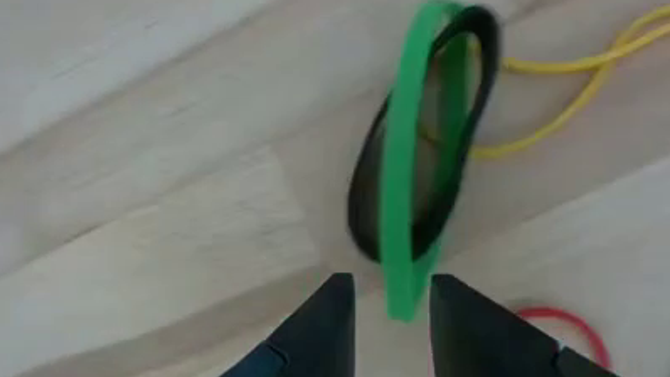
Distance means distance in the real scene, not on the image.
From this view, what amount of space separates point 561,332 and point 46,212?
0.140 meters

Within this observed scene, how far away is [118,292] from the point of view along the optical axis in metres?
0.145

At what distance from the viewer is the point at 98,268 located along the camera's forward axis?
0.145 meters

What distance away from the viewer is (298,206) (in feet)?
0.469

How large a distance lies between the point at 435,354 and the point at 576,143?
0.072 metres

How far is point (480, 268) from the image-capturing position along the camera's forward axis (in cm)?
14.0

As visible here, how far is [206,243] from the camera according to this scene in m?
0.144

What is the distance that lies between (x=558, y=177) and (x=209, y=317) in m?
0.097

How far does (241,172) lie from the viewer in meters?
0.144

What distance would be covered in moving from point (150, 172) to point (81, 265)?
3.2 centimetres

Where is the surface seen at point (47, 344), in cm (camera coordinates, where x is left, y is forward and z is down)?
(7.9, 14.6, 4.3)

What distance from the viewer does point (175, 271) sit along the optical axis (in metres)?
0.144

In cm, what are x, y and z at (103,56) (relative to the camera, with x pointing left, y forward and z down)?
(6.3, 14.7, -3.6)

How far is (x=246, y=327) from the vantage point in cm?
14.3

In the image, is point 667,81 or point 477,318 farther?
point 667,81

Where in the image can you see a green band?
(426,148)

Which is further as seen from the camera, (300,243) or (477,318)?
(300,243)
